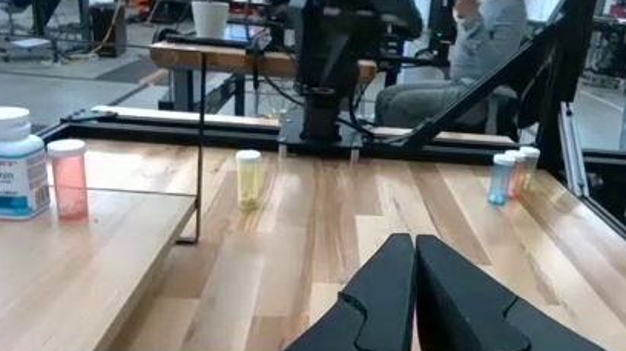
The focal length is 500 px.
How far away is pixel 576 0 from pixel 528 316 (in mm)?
742

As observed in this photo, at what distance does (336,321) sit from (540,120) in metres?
0.773

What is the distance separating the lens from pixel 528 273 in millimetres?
471

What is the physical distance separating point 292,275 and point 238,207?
0.510ft

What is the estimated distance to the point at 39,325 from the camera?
1.066 ft

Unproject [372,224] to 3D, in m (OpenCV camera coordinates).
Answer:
(0.068, 0.056, 0.561)

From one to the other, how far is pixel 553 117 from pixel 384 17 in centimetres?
34.8

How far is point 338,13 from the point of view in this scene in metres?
0.590

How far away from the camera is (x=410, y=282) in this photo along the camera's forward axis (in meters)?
0.077

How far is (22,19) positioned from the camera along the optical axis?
4.498m

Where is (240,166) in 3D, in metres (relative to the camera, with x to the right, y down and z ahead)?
(-0.083, -0.011, 0.593)

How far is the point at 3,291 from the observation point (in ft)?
1.164

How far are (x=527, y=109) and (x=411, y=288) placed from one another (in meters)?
0.783

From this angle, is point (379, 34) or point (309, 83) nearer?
point (379, 34)

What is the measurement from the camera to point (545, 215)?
0.602 metres

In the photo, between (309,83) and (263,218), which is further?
(309,83)

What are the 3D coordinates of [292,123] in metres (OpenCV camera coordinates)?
(-0.031, -0.085, 0.822)

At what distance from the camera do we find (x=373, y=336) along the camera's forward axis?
2.42 inches

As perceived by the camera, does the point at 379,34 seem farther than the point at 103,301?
Yes

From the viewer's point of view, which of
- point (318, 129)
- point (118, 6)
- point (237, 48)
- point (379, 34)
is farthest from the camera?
point (118, 6)

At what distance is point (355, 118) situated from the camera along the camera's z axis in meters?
0.784

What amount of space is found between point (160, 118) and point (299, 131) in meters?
0.228

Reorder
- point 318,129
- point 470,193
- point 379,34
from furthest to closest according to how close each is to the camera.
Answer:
point 318,129
point 470,193
point 379,34
